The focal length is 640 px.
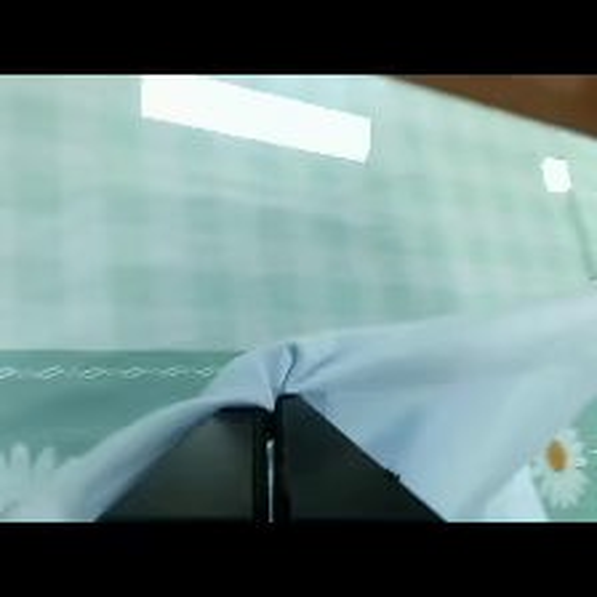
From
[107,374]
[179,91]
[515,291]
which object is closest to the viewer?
[107,374]

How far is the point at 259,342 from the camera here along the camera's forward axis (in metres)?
0.598

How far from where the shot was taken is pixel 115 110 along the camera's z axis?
58.7 cm

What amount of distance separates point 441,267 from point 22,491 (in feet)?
1.672

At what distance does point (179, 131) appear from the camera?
24.35 inches

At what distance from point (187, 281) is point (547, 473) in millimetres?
492

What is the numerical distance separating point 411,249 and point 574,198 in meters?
0.365

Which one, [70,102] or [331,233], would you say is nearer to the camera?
[70,102]

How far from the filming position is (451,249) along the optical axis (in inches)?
30.40

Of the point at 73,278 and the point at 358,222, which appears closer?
the point at 73,278

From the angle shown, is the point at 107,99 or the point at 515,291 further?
the point at 515,291

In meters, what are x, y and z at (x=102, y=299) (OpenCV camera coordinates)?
(-0.145, -0.007, 0.529)

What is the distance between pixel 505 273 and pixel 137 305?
1.611ft

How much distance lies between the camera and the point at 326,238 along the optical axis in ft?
2.211

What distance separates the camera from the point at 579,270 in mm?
903

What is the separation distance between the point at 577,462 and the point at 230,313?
496 mm

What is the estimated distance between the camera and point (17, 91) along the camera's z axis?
1.785 feet

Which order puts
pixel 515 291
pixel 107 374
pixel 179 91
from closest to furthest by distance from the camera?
pixel 107 374 → pixel 179 91 → pixel 515 291

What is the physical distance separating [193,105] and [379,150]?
23.7 cm

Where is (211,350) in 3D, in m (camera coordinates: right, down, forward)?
(-0.059, 0.037, 0.569)

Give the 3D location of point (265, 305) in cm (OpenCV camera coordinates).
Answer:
(-1.2, -0.3, 61.3)

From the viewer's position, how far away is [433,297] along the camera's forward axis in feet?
2.406

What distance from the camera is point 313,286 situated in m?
0.649
